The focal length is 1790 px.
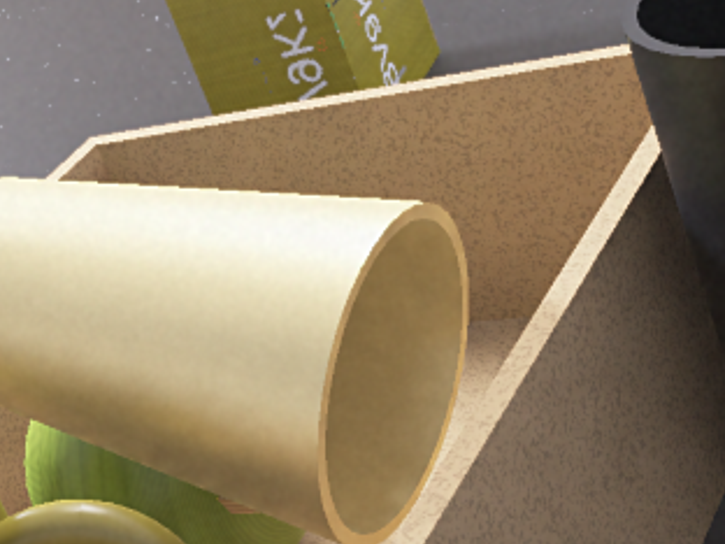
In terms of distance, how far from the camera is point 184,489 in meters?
0.39

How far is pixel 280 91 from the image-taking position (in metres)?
0.66

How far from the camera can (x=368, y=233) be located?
321 millimetres

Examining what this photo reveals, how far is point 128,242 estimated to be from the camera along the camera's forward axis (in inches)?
13.31

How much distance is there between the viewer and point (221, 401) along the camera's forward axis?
1.053 feet

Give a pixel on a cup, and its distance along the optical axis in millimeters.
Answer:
(214,335), 321 millimeters

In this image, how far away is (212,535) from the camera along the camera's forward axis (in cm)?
39.0
